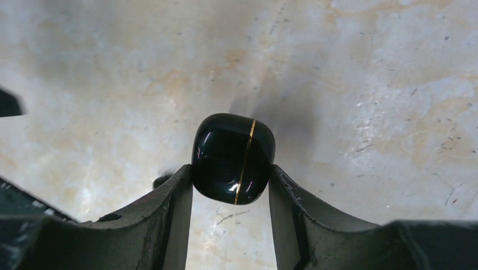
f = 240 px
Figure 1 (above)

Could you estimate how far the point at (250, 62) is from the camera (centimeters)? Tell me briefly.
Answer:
The depth is 15.5 centimeters.
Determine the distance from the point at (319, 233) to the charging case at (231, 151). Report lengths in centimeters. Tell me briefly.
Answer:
It's about 7.1 centimeters.
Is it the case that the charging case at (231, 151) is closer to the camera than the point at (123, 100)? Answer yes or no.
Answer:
Yes
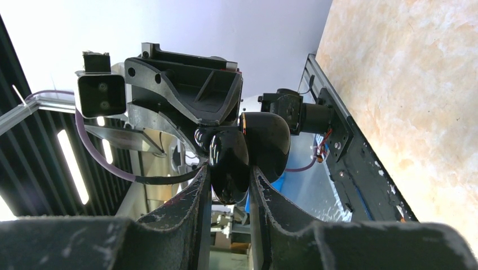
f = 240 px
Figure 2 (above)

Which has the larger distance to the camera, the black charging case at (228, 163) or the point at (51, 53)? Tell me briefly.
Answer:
The point at (51, 53) is further.
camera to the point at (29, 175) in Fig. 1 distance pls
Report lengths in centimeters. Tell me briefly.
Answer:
25.0 centimeters or so.
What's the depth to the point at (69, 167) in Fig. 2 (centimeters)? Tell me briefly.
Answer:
That's 291.6 centimeters.
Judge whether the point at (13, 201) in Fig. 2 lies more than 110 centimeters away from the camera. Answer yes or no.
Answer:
Yes
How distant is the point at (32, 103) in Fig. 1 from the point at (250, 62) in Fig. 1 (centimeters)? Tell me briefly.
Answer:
20.7 centimeters
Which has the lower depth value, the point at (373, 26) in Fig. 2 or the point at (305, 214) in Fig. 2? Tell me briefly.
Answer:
The point at (305, 214) in Fig. 2, I think.
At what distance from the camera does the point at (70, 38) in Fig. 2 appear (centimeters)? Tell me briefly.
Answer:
Close to 73.5 centimeters.
